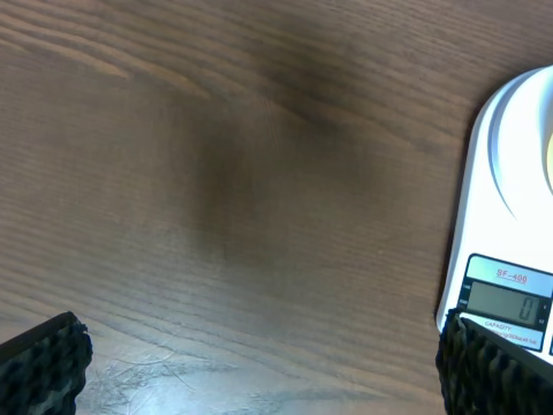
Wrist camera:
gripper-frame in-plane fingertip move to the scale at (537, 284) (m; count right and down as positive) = +0.19, +0.09
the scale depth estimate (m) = 0.26
